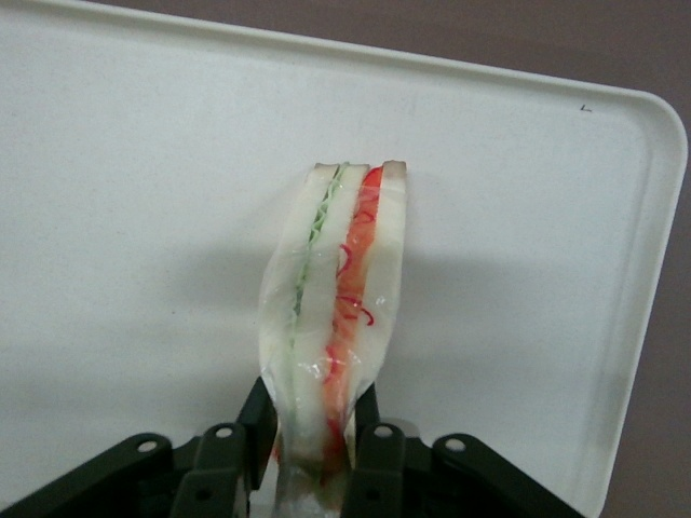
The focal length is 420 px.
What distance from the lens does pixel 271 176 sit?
0.667ft

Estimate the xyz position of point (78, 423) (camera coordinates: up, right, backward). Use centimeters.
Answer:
(-8.2, -13.9, -21.4)

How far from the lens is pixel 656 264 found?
22.5cm

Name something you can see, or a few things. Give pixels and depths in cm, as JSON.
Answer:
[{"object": "sandwich", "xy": [334, 291], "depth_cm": 14.2}, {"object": "tray", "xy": [518, 215], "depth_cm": 21.9}]

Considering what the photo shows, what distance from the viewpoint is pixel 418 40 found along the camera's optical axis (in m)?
0.200

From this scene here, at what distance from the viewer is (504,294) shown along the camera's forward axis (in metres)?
0.226

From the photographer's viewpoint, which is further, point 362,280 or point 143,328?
point 143,328

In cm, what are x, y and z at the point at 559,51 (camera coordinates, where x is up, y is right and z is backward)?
(10.7, 10.6, -20.8)

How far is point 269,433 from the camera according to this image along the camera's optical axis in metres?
0.142

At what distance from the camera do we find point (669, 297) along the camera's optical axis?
0.778 feet

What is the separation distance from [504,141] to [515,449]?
174 mm

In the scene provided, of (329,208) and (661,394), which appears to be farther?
(661,394)

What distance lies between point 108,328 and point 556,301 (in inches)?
9.27

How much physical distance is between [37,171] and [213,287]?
9.5cm

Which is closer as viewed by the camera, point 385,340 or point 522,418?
point 385,340

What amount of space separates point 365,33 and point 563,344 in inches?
7.67

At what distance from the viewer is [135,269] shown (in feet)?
0.670

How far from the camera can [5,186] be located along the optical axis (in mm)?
191
